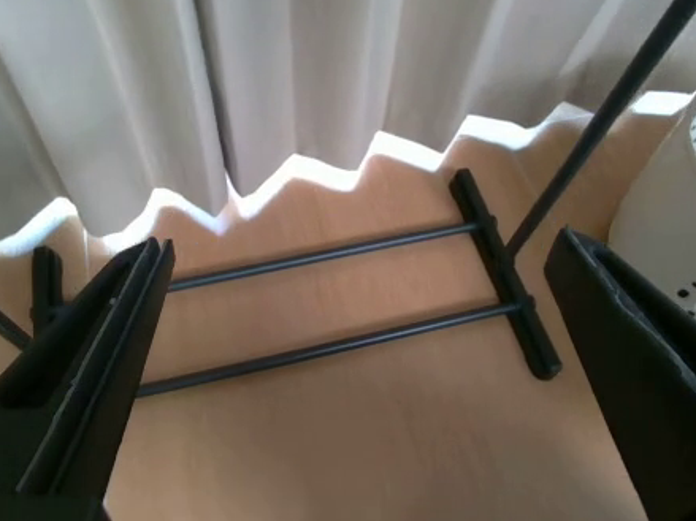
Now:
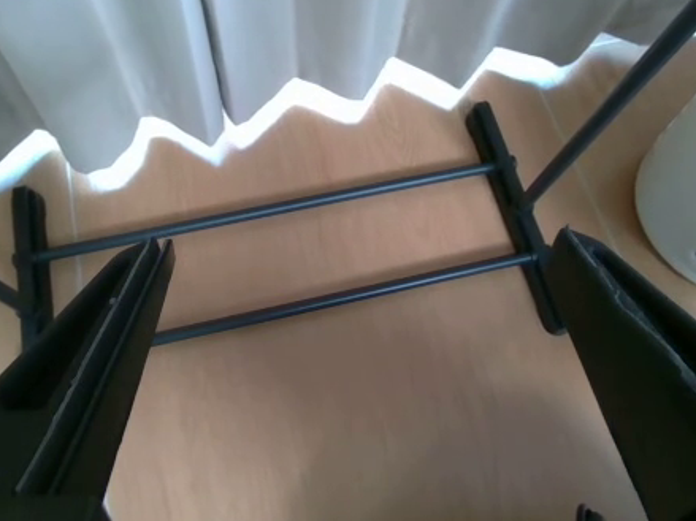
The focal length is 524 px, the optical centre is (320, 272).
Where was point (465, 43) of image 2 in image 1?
[442, 112]
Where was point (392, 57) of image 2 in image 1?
[379, 131]
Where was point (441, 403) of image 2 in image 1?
[437, 446]
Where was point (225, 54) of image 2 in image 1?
[232, 128]
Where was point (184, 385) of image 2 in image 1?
[188, 432]
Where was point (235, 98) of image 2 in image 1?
[241, 173]
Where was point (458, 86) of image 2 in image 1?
[439, 150]
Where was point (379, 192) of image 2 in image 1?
[372, 250]
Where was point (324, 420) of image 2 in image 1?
[323, 465]
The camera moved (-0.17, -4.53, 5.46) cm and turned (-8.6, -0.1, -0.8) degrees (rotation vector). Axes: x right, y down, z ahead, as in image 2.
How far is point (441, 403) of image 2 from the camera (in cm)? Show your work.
Same point in image 1: (437, 446)
Lens distortion: small
Corrected for the turn = (437, 446) rotated by (8.6, 0.1, 0.8) degrees = (432, 364)
Parallax in y = 364 - 403 = -39 px
Pixels from centre = 364 - 272 = 92 px
Depth = (focal length × move down - pixels from centre × move ahead) / parallax = (524 × (-4.53) - 92 × 5.46) / (-39) = (-2373.72 - 502.32) / (-39) = -2876.04 / (-39) = 73.7 cm
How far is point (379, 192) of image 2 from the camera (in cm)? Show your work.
Same point in image 1: (372, 250)
Lens distortion: small
Corrected for the turn = (372, 250) rotated by (8.6, 0.1, 0.8) degrees = (375, 171)
Parallax in y = 171 - 192 = -21 px
Pixels from centre = 171 - 272 = -101 px
Depth = (focal length × move down - pixels from centre × move ahead) / parallax = (524 × (-4.53) - (-101) × 5.46) / (-21) = (-2373.72 - (-551.46)) / (-21) = -1822.26 / (-21) = 86.8 cm
